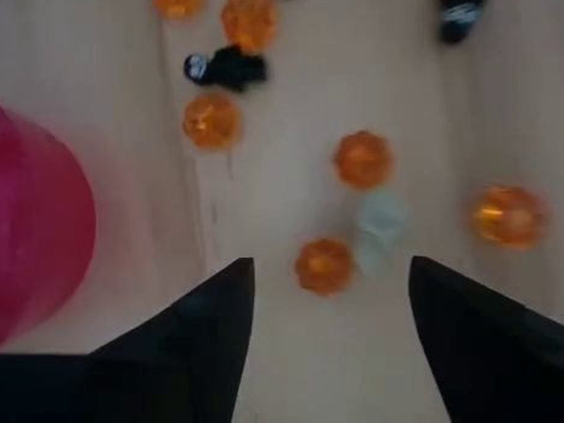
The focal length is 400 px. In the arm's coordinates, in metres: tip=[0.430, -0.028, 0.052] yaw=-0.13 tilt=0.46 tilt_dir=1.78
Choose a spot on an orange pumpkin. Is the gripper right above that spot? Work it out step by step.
Orange pumpkin: pixel (323, 264)
Going straight down, the gripper lands at: (340, 261)
Error right in the picture ≈ -0.007 m
Error up in the picture ≈ -0.001 m
Picture right, in the arm's axes = (cos(yaw), sin(yaw)) = (cos(-0.13), sin(-0.13)) = (0.992, -0.130)
Picture up, in the arm's axes = (-sin(yaw), cos(yaw)) = (0.130, 0.992)
Move = error right × picture right + error up × picture up = -0.007 × (0.992, -0.130) + (-0.001) × (0.130, 0.992) = (-0.007, 0.000) m
Target = tip + move = (0.430, -0.028) + (-0.007, 0.000) = (0.423, -0.028) m
Distance to move = √((-0.007)² + 0.000²) = 0.007 m
Lined up (within 0.02 m)? 0.007 < 0.02, so yes
